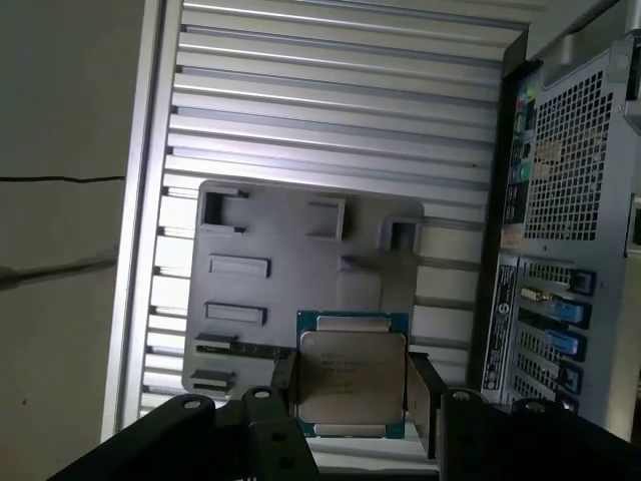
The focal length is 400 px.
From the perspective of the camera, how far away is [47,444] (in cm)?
123.8

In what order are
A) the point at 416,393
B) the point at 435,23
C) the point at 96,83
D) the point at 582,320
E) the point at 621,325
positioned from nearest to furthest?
the point at 416,393, the point at 621,325, the point at 582,320, the point at 435,23, the point at 96,83

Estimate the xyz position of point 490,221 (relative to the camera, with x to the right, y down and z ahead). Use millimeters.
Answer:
(159, -22, 372)

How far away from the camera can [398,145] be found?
0.384 meters

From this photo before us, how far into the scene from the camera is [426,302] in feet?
1.278

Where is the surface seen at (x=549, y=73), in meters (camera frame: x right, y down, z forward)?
(0.182, -0.137, 0.312)

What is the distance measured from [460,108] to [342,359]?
1.029ft

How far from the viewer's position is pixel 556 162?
0.964 ft

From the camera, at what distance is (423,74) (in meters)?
0.382

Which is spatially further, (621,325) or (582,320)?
(582,320)

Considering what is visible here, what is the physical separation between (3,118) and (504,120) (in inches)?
56.36

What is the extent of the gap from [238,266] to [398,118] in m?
0.208

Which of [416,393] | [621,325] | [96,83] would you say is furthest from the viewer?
[96,83]

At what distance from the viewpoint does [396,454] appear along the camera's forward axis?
396mm

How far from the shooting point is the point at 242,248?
38.2 cm

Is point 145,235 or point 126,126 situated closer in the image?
point 145,235

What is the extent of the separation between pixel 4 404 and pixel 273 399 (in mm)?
1556

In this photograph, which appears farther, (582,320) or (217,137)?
(217,137)

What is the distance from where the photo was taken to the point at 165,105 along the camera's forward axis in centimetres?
38.4

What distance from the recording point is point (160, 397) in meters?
0.394

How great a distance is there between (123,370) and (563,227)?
41.0 centimetres

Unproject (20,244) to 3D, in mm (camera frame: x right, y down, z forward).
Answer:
(-923, -4, 1201)

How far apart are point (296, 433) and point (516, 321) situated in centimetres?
33.0
